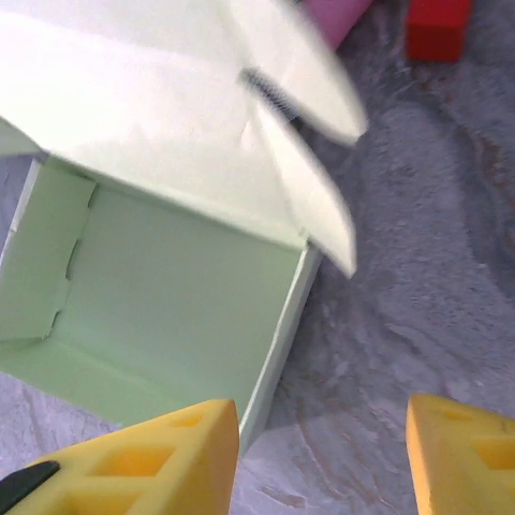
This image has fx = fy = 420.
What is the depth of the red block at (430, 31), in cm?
21.7
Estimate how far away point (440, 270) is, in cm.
21.8
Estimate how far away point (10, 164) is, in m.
0.311
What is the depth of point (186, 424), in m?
0.078
